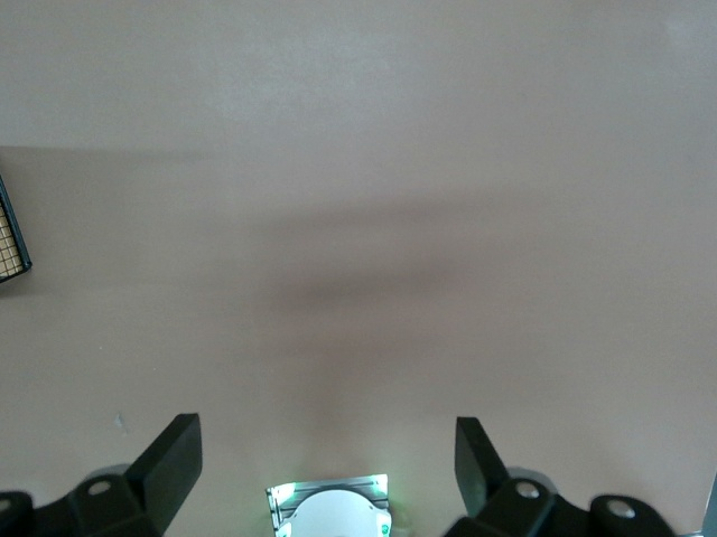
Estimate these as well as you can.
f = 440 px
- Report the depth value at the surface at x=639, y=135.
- 559 millimeters
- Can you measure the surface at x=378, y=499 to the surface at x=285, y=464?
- 171 millimeters
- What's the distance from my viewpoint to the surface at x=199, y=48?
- 497 millimeters
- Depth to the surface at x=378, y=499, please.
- 723 millimeters
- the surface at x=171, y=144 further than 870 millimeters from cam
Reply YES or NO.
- NO
